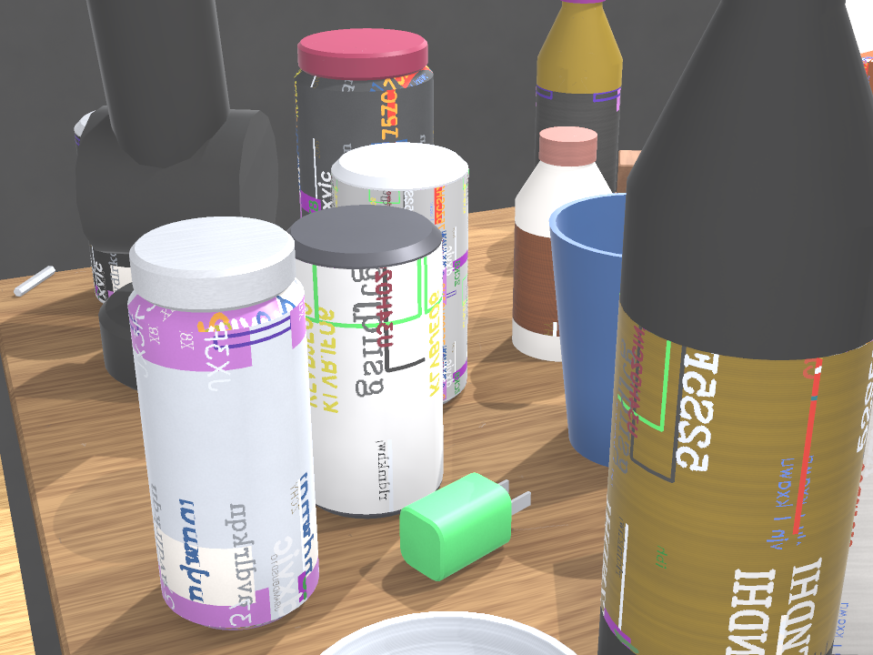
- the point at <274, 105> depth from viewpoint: 103.3 cm
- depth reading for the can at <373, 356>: 49.5 cm
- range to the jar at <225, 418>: 42.0 cm
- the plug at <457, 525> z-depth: 48.3 cm
